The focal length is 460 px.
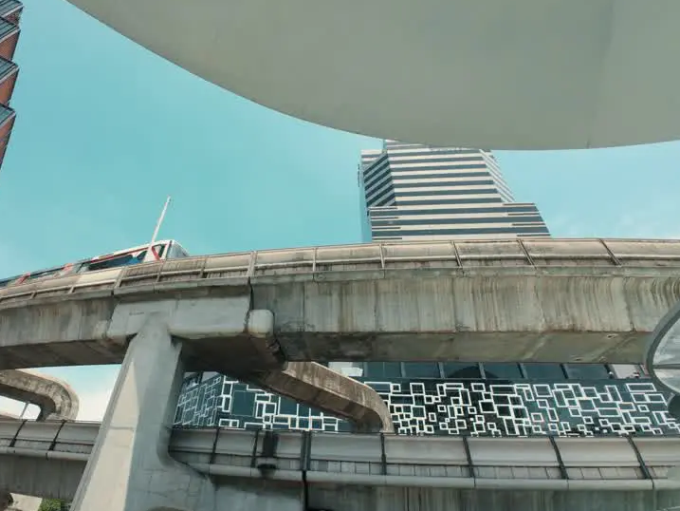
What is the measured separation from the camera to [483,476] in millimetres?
12392

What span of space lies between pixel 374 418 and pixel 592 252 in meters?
11.8

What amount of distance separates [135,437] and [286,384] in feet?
24.5

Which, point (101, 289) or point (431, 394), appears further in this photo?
point (431, 394)

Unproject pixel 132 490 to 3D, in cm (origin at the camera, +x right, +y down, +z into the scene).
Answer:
(-487, 545, 1003)

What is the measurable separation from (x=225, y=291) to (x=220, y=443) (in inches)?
167

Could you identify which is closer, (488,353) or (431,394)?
(488,353)

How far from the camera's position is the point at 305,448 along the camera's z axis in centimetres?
1252

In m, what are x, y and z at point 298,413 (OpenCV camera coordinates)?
(-3.80, 12.87, 37.74)

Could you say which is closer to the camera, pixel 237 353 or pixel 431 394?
pixel 237 353

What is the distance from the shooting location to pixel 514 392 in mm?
42852

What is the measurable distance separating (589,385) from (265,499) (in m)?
39.2

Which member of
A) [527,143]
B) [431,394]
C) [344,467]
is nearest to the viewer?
[527,143]

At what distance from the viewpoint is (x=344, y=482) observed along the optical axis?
469 inches

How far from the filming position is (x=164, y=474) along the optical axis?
10721 millimetres

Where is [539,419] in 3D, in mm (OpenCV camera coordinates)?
(15539, 13358, 41463)

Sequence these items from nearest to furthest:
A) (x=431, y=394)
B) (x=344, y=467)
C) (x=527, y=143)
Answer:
(x=527, y=143), (x=344, y=467), (x=431, y=394)

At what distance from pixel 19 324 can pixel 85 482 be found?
280 inches

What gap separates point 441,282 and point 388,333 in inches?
75.0

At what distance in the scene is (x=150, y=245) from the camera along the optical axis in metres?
71.4

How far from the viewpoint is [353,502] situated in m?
12.6

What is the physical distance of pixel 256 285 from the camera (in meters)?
12.8

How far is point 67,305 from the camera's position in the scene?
13.8 metres
